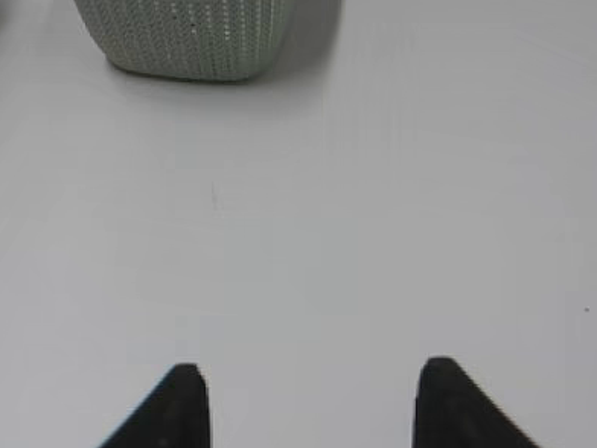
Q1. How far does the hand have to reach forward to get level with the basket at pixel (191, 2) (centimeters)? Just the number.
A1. 37.5

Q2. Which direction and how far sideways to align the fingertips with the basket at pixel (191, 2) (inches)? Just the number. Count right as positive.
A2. -2.7

